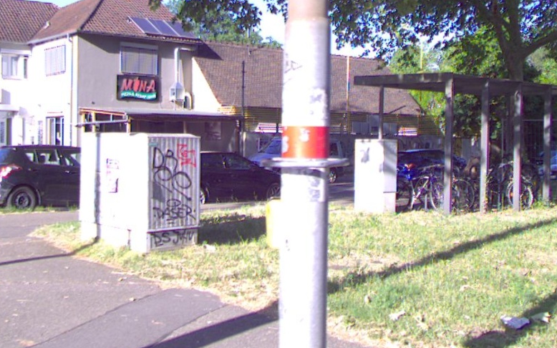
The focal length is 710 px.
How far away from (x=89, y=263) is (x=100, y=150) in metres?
1.57

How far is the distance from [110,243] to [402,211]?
6.96 metres

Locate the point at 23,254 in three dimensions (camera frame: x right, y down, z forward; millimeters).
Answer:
(-3020, 919, 8260)

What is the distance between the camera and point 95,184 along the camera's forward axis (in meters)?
8.91

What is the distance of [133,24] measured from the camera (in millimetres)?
35325

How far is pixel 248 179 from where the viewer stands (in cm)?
1830

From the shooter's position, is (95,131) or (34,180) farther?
(34,180)

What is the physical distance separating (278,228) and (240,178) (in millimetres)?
7691

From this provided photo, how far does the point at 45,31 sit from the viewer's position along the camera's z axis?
3695 centimetres

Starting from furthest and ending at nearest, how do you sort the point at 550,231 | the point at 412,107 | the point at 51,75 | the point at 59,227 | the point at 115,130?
the point at 412,107
the point at 51,75
the point at 550,231
the point at 59,227
the point at 115,130

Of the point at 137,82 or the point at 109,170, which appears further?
the point at 137,82

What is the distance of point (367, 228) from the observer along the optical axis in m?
10.8

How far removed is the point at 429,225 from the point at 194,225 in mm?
3678

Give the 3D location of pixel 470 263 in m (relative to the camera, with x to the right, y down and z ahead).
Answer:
(2.23, 1.00, 8.53)

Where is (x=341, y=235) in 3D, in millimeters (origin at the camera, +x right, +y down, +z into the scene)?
(876, 822, 10140)

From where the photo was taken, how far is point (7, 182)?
14.0m

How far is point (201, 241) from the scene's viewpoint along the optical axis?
9039 millimetres

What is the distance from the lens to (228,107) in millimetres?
35780

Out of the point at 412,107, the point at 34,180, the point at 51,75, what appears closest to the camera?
the point at 34,180

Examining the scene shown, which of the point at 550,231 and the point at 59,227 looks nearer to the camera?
the point at 59,227

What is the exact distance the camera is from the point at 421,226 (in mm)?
11068

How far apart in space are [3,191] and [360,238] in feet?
25.3

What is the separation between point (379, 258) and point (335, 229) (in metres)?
1.93
